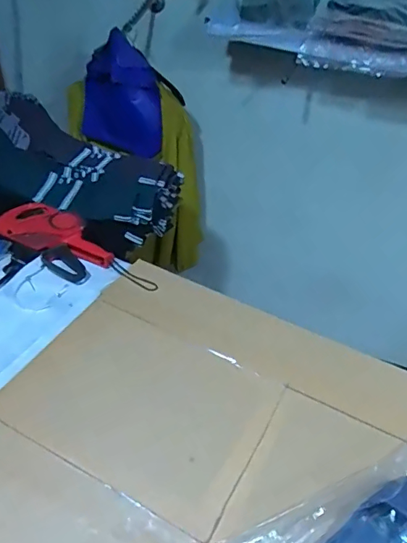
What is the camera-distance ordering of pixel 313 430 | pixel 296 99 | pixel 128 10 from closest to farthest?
pixel 313 430 < pixel 296 99 < pixel 128 10

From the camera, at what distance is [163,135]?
159.2 centimetres

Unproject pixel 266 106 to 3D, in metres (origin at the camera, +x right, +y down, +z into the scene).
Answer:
(0.222, -0.571, 1.665)

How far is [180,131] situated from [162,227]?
0.564 m

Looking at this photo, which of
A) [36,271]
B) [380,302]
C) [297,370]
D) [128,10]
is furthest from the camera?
[128,10]

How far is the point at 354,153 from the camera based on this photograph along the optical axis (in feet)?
5.494

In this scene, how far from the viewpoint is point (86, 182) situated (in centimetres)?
113.4

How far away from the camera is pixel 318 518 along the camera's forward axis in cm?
52.9

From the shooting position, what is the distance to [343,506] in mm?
545

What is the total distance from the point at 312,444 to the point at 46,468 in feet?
1.158

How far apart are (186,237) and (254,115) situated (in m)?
0.495

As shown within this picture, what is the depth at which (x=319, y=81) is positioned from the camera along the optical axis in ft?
5.064

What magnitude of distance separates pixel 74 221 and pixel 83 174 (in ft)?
0.884

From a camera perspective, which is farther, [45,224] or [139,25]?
[139,25]

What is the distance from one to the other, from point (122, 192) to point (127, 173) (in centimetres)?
6.3

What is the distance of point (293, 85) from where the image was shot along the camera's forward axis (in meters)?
1.557

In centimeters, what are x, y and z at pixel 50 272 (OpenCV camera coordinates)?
(-28.2, 0.4, 86.6)

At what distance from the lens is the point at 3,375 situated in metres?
0.691

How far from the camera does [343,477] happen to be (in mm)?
578

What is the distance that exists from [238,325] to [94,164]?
2.026 feet

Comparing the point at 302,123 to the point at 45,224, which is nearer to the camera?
the point at 45,224

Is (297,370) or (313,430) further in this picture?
(297,370)

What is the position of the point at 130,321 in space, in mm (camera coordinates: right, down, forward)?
(-120, 83, 763)
